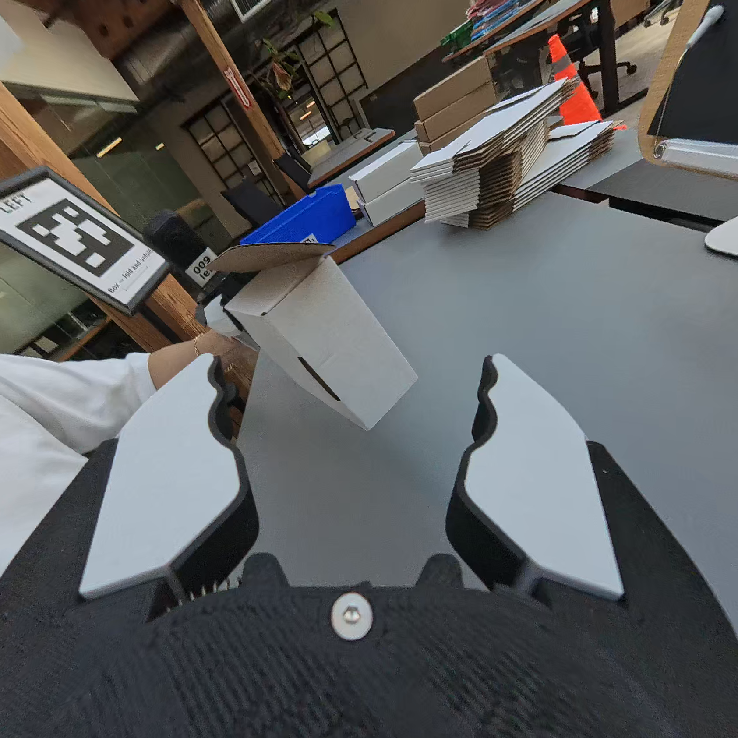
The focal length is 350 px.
Give me the range from the camera to the point at 14,126.
[A] 82.8cm
[B] 117.8cm
[C] 238.7cm
[D] 167.7cm
Answer:
A
Verify: the point at 481,356 has smaller depth from the camera than the point at 353,248.
[A] No
[B] Yes
Answer:
B
How much farther off is the point at 51,57 than the point at 394,224?
[A] 161.1cm
[B] 240.7cm
Answer:
B
The point at 185,358 vs the point at 478,469: is the first one nearer the camera?
[A] Yes
[B] No
Answer:
B
how far away is the point at 185,358 from the point at 14,126
[A] 43.3cm
[B] 91.0cm
Answer:
B
Any idea how far the point at 353,248 is from the point at 481,356?
[A] 55.1cm
[B] 36.0cm
Answer:
A
